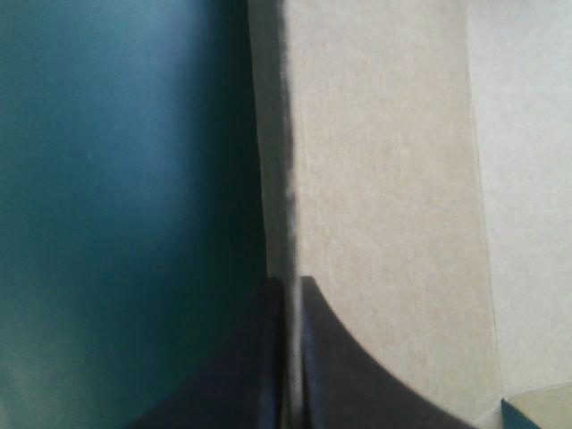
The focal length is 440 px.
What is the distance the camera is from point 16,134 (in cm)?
22.5

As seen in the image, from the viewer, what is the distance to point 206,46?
0.249 meters

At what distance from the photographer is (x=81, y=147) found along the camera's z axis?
23.0 cm

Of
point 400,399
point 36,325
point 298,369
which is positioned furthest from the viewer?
point 36,325

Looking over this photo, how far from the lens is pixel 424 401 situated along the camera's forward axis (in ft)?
0.209

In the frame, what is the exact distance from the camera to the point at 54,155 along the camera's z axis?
22.7cm

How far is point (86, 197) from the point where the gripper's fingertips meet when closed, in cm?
15.6

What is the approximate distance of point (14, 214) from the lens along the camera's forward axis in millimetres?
224

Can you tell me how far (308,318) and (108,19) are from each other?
0.211 metres

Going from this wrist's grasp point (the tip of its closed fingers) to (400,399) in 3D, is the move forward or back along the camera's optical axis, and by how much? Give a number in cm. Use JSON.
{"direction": "back", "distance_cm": 5.6}

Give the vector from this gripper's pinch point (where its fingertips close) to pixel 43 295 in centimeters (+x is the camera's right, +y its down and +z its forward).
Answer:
(-12.0, 1.9, 10.1)

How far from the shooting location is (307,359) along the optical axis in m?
0.080

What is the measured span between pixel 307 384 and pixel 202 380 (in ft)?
0.058

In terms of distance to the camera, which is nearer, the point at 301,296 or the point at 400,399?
the point at 400,399

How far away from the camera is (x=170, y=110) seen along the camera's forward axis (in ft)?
0.801

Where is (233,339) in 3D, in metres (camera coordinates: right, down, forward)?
(-0.009, 0.029, 0.086)

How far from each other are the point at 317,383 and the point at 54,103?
0.705 feet

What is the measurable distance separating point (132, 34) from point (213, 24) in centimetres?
4.4

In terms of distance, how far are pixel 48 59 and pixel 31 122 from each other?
0.111ft

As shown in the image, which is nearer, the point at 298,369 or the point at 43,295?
the point at 298,369

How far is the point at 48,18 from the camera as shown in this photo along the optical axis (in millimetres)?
229

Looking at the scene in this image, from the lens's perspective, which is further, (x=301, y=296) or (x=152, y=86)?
(x=152, y=86)

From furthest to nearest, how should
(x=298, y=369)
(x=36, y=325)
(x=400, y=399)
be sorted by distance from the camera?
(x=36, y=325) > (x=298, y=369) > (x=400, y=399)

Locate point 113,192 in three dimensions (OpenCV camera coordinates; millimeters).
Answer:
(-90, 0, 236)

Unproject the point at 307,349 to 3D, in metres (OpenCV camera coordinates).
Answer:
(0.005, 0.029, 0.083)

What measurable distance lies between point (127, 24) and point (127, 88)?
1.34 inches
